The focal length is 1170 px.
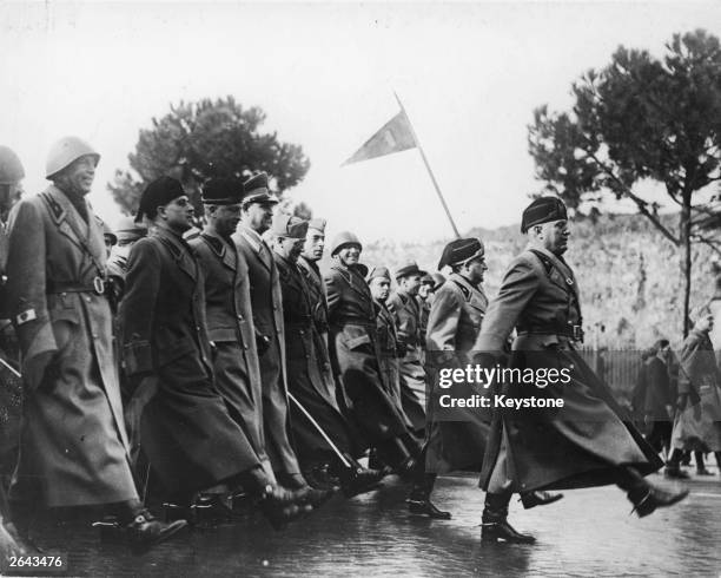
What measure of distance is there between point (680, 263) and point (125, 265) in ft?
14.1

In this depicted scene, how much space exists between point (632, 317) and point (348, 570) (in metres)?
3.66

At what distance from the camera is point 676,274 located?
9.17 metres

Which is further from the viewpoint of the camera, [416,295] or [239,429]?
[416,295]

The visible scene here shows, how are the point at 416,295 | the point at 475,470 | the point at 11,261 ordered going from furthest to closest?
the point at 416,295, the point at 475,470, the point at 11,261

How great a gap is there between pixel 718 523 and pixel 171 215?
14.7 ft

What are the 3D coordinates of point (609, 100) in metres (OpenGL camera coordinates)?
(1.95, 1.47, -9.10)

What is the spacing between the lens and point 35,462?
6820mm

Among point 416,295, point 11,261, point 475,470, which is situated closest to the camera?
point 11,261

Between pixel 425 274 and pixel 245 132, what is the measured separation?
102 inches

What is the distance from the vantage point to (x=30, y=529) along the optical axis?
7191 millimetres

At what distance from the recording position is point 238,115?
870 cm

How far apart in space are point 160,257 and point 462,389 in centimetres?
256

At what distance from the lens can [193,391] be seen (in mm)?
7188

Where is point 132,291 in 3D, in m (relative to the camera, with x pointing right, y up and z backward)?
(-1.41, -0.02, -7.22)

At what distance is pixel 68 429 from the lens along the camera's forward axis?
6746 mm

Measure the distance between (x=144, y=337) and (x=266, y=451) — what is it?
130 centimetres

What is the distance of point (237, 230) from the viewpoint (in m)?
8.37

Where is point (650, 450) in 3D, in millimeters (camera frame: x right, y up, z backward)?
(1874, -1038, -7520)

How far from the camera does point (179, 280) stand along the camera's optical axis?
741 centimetres

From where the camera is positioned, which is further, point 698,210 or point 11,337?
point 698,210

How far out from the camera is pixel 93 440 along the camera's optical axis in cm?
671
